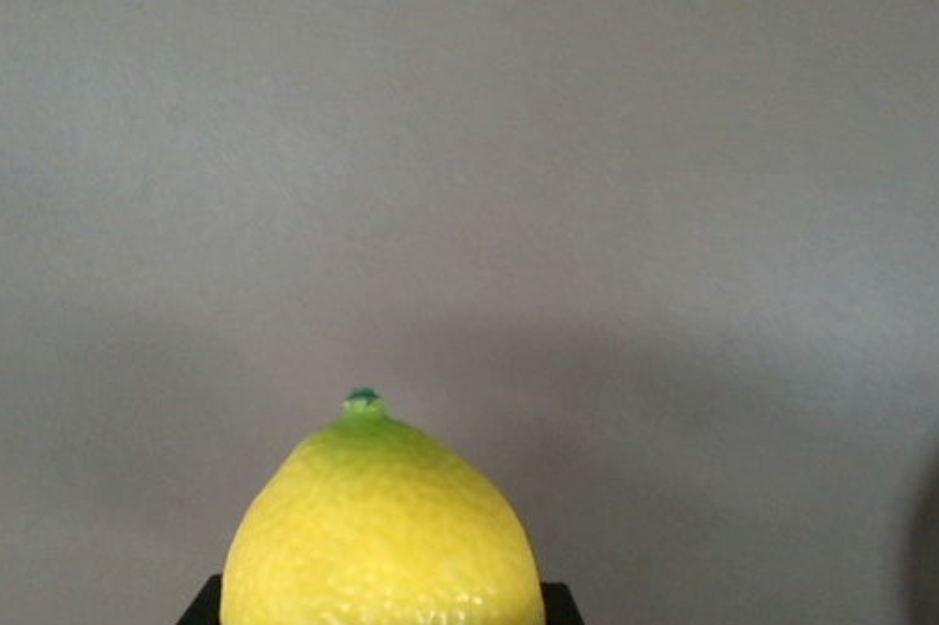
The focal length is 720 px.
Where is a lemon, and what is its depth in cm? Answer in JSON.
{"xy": [381, 616], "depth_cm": 11.3}
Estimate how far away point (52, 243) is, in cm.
28.0
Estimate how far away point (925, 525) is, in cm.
30.1
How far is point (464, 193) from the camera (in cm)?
28.0
